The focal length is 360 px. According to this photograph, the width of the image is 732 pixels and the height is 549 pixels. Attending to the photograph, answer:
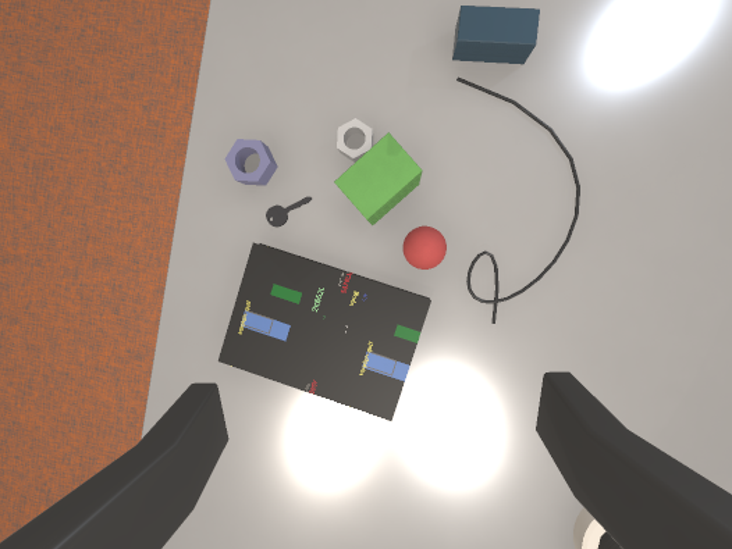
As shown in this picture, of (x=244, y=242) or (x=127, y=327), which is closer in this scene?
(x=244, y=242)

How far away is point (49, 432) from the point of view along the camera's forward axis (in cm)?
127.2

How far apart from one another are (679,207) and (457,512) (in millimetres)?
359

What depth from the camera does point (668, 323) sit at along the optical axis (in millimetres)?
323

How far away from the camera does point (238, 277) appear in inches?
14.32

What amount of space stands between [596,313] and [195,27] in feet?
4.556

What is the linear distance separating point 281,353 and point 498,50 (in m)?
0.340

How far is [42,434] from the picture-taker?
127.5 centimetres

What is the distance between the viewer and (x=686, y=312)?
32.1cm

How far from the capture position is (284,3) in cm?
34.4

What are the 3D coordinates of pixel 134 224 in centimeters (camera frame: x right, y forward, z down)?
(-76.5, 119.9, -16.8)

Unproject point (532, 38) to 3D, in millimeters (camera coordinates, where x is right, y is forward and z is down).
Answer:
(140, 292, -200)

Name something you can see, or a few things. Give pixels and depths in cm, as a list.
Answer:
- ball (425, 248): 30.3 cm
- nut (351, 131): 33.5 cm
- book (324, 330): 34.1 cm
- key (283, 213): 35.2 cm
- block (380, 178): 28.5 cm

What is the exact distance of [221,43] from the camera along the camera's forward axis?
1.156ft

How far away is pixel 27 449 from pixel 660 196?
1.867 meters

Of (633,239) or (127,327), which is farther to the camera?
(127,327)

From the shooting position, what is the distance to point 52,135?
121.1 cm
